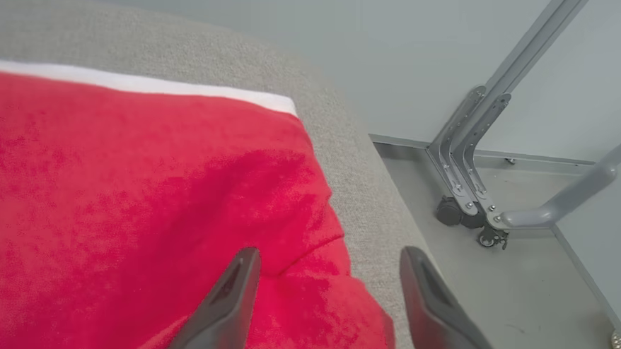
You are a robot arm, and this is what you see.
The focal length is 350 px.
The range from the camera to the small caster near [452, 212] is 73.0 centimeters.
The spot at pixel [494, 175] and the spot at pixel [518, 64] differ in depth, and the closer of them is the spot at pixel [518, 64].
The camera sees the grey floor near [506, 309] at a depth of 62.3 centimeters.
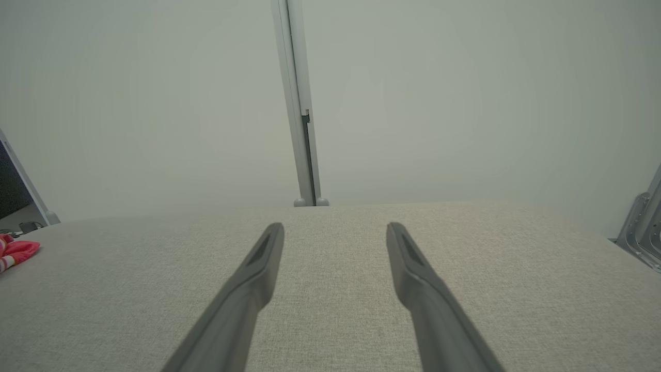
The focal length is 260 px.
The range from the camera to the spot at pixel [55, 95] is 73.1 centimeters.
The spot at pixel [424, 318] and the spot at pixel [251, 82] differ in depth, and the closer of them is the spot at pixel [424, 318].
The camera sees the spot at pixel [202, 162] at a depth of 79.4 centimeters.
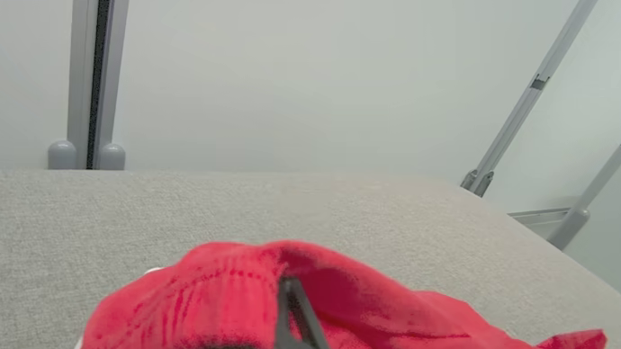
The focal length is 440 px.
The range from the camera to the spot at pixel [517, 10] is 102.9 centimeters.
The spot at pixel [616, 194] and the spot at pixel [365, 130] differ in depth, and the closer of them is the spot at pixel [365, 130].
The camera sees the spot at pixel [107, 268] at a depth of 25.8 centimeters.
